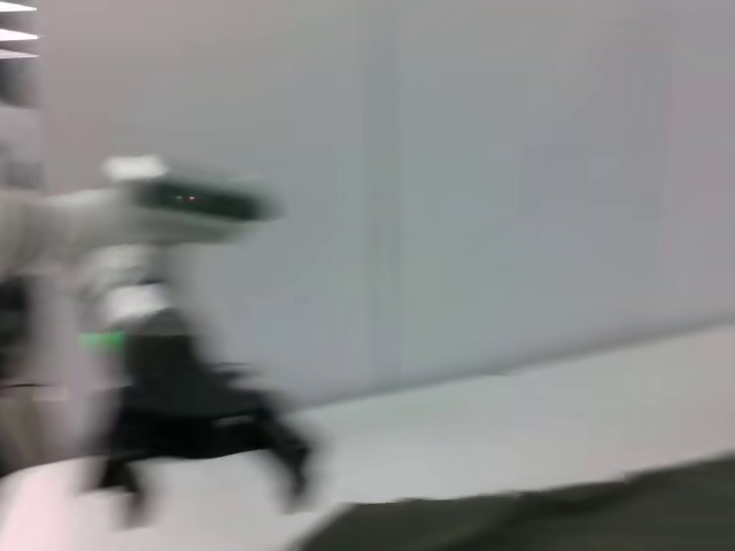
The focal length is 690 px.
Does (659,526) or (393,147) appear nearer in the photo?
(659,526)

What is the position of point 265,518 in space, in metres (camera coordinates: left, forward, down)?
(0.096, 0.617, 0.212)

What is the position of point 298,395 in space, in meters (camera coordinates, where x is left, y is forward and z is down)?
(0.095, 0.862, 0.145)

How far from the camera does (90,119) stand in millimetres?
731

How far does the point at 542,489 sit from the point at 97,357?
1.648ft

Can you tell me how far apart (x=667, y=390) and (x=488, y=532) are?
365 mm

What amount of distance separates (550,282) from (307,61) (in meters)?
0.421

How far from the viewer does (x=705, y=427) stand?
70.7 centimetres

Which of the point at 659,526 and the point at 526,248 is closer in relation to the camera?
the point at 659,526

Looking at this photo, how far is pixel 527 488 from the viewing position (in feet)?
2.046

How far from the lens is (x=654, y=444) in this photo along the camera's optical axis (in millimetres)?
682

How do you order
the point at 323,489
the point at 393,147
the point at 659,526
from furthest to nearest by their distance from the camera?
the point at 393,147 > the point at 323,489 > the point at 659,526

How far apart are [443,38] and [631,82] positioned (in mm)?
260

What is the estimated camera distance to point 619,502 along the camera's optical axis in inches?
23.10

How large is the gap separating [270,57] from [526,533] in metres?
0.541

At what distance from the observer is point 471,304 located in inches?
35.28

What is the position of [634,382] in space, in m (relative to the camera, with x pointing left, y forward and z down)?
(-0.314, 0.847, 0.126)

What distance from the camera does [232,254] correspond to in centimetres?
80.3

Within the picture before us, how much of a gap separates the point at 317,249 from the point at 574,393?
351mm

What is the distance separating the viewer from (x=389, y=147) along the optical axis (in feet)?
2.688

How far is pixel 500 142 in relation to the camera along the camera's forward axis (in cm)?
85.6

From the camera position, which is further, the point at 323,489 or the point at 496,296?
the point at 496,296

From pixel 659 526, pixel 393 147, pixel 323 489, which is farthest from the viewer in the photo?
pixel 393 147
